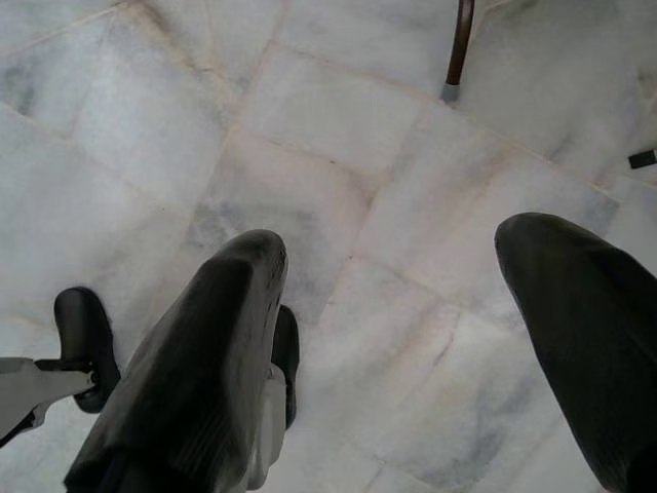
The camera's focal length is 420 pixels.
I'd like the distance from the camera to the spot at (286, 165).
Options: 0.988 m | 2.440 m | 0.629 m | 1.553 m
0.629 m
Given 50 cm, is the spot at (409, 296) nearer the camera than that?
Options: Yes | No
No
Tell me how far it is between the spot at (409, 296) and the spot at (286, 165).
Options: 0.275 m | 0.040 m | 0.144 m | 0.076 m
0.275 m
